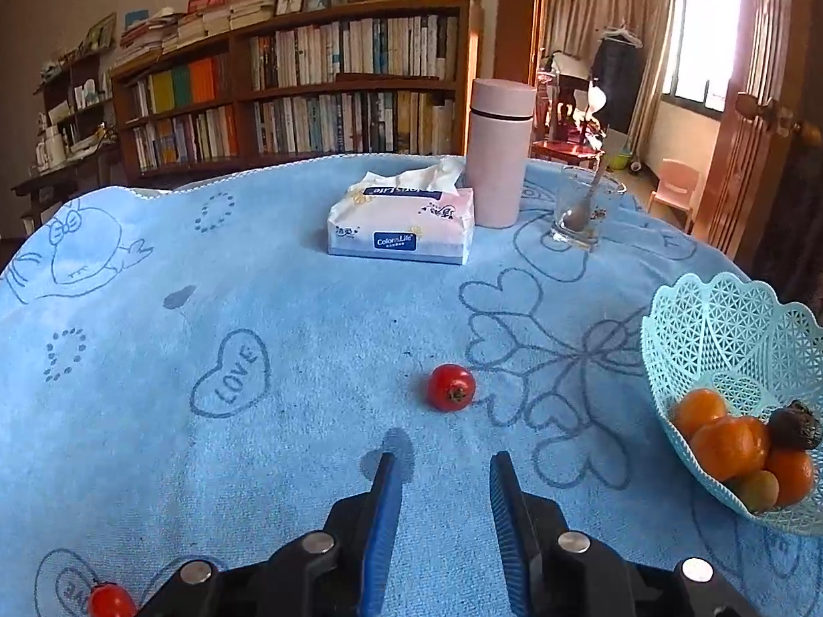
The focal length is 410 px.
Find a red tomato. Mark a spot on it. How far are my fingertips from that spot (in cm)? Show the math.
Where the fingertips would meet: at (444, 466), depth ≈ 13.1 cm
Red tomato: at (450, 384), depth ≈ 23.6 cm
Forward = object depth - fingertip depth = 23.6 - 13.1 = 10.5 cm
Right of the fingertips ≈ 0.3 cm
Down from the fingertips ≈ -2.0 cm
Straight-line distance = √(forward² + right² + down²) = √(10.5² + 0.3² + (-2.0)²) = 10.7 cm
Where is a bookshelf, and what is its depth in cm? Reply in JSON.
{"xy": [269, 91], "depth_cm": 111.2}
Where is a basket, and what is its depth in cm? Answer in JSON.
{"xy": [725, 333], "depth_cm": 27.9}
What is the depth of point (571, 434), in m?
0.238
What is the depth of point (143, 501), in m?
0.180
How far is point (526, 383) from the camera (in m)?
0.267
